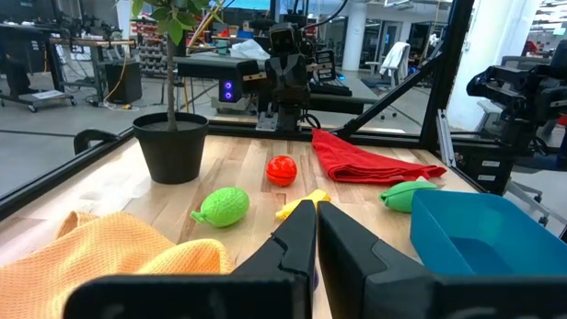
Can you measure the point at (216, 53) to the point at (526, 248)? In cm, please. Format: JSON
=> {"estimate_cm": 122.0}
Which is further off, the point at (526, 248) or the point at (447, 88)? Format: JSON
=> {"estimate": "point at (447, 88)"}
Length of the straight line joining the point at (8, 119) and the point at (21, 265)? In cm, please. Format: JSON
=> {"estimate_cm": 378.9}
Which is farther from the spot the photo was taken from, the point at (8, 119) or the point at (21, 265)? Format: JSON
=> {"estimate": "point at (8, 119)"}
